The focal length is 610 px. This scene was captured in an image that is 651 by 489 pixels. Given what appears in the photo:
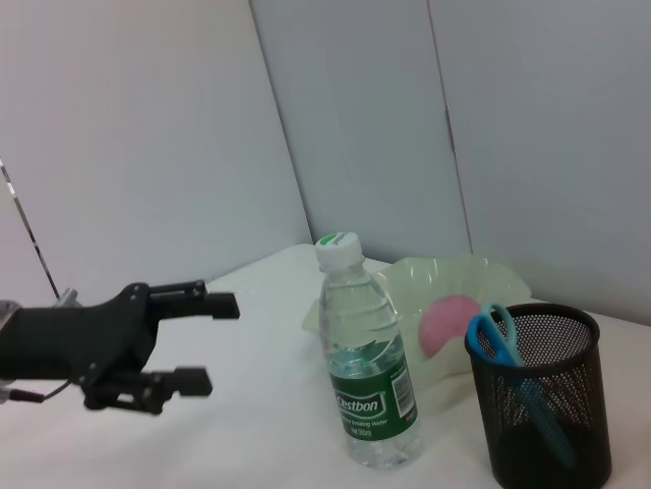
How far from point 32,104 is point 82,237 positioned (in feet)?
0.61

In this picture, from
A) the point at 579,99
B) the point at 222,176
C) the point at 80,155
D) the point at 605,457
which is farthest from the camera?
the point at 222,176

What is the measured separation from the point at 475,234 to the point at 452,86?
0.564 ft

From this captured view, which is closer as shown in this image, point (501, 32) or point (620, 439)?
point (620, 439)

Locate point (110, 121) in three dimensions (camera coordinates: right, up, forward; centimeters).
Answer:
(-30.6, 17.1, 85.6)

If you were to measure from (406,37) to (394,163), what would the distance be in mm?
164

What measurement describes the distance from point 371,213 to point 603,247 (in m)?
0.37

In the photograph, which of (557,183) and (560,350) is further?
(557,183)

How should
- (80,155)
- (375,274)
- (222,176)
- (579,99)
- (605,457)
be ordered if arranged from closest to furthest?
1. (605,457)
2. (579,99)
3. (375,274)
4. (80,155)
5. (222,176)

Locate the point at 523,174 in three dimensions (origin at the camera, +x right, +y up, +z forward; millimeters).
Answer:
(191, 71, 620)

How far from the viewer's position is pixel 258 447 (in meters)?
0.53

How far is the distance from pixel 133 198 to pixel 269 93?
0.879 ft

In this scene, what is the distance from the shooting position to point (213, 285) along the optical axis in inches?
37.27

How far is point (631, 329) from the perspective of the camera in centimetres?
56.3

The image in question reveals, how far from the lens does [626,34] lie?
48.1 cm

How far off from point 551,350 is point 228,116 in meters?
0.66

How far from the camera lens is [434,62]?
662 millimetres

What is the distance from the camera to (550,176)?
593mm

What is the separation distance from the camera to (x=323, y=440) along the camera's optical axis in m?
0.52

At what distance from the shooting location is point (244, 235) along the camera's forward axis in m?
1.00

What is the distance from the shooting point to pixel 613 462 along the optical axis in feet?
1.37

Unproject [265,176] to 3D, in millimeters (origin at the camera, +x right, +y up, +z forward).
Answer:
(-108, 112, 999)
